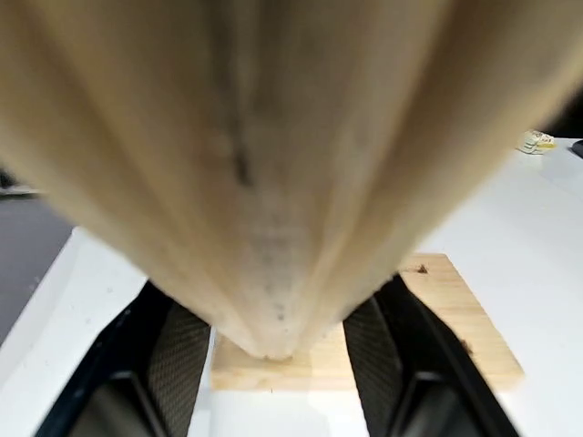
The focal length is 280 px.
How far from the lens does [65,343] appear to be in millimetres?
226

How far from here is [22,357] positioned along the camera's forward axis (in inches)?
8.43

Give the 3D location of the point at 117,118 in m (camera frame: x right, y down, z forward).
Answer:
(-0.027, -0.019, 0.046)

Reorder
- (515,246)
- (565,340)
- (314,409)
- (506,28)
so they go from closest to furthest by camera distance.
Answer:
(506,28), (314,409), (565,340), (515,246)

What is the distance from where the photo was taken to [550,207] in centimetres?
43.2

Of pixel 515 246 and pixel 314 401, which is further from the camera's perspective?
pixel 515 246

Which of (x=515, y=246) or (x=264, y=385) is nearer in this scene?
(x=264, y=385)

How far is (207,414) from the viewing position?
0.612 ft

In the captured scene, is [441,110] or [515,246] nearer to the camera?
[441,110]

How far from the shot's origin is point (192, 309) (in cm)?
6.7

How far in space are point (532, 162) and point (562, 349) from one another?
0.481 metres

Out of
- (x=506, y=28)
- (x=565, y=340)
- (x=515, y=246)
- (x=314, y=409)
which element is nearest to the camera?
(x=506, y=28)

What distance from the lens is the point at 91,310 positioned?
25.0 centimetres

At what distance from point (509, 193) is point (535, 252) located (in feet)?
0.514

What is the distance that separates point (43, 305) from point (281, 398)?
0.756 feet

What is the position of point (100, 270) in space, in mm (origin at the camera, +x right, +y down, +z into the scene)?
(-188, 37, 287)

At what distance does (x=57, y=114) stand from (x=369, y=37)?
0.169ft

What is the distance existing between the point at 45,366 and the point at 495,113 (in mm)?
299

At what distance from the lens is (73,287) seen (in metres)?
0.269

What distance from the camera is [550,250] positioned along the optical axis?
351 mm

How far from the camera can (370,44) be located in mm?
40

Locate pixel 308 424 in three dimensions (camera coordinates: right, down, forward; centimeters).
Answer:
(1.7, 12.6, 18.5)

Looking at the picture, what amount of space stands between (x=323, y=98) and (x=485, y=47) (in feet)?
0.081
